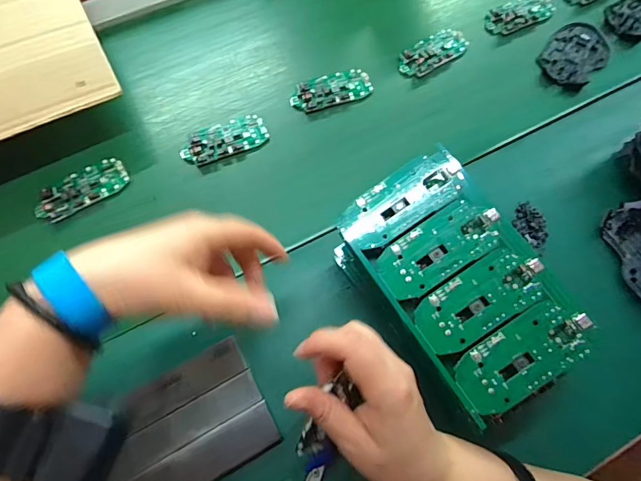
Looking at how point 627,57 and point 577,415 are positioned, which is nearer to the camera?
point 577,415

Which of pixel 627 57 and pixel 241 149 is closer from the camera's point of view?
pixel 241 149

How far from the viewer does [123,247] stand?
24.5cm

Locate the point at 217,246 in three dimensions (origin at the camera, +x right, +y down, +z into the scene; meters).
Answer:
(-0.068, 0.004, 0.281)

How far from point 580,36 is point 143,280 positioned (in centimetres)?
61.4

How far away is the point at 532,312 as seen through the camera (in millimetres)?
307

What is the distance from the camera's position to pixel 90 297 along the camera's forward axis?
23.3cm

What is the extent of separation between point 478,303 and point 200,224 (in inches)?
8.13

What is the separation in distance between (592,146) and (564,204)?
8.5cm

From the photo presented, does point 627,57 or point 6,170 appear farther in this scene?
point 627,57

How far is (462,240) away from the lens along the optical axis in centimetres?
32.8

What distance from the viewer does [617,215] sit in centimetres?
44.1

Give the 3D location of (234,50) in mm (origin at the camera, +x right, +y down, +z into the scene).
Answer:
(-112, -246, 552)

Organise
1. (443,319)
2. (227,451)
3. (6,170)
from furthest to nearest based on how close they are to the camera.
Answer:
1. (6,170)
2. (227,451)
3. (443,319)

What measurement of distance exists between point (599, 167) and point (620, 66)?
175mm

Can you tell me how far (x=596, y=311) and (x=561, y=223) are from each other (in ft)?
0.325

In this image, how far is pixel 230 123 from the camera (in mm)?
503

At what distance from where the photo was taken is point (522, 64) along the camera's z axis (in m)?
0.543

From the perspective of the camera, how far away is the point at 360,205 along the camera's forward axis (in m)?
0.349

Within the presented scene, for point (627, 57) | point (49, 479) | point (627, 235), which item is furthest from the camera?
point (627, 57)

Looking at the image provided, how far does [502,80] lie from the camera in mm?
540

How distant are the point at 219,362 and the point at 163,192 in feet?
0.654

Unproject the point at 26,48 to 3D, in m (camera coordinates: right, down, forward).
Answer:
(-0.309, -0.203, 0.448)
